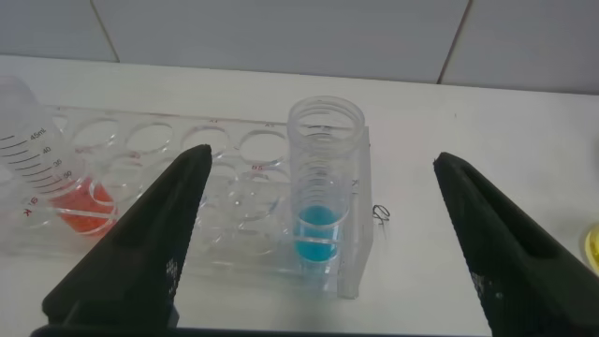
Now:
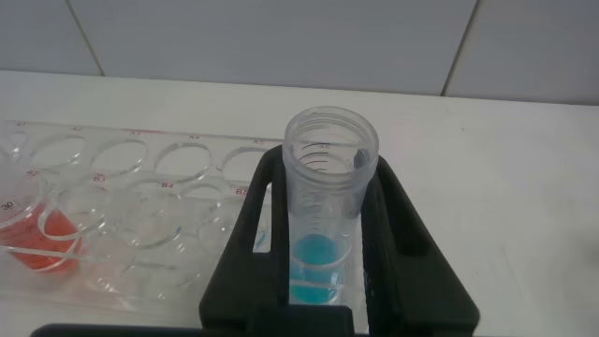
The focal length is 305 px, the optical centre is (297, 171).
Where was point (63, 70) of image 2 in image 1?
[83, 57]
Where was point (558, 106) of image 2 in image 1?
[546, 94]
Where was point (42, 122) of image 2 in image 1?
[69, 106]
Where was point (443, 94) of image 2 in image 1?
[439, 81]
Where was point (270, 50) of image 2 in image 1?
[278, 39]
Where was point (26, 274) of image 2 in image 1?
[72, 237]
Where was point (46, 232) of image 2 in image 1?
[95, 198]
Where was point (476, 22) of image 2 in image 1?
[470, 15]
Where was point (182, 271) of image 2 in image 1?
[204, 235]
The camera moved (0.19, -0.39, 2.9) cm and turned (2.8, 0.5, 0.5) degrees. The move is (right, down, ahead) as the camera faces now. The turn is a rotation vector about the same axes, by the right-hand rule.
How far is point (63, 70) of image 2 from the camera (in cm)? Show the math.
Match in image 1: (83, 57)
Lens distortion: small
Without the rotation = (83, 57) rotated by (-2.8, -0.5, -0.5) degrees = (82, 75)
Parallax in x = 82 - 63 = 19 px
Pixels from centre = 82 - 297 = -215 px
Depth = (focal length × move right - pixels from centre × move ahead) / parallax = (305 × 0.19 - (-215) × 2.9) / 19 = (57.95 - (-623.5)) / 19 = 681.45 / 19 = 35.9 cm
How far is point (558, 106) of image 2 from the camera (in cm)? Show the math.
Match in image 1: (546, 94)
Lens distortion: small
Without the rotation = (546, 94) rotated by (-2.8, -0.5, -0.5) degrees = (538, 108)
Parallax in x = 538 - 558 = -20 px
Pixels from centre = 538 - 297 = 241 px
Depth = (focal length × move right - pixels from centre × move ahead) / parallax = (305 × 0.19 - 241 × 2.9) / (-20) = (57.95 - 698.9) / (-20) = -640.95 / (-20) = 32.0 cm
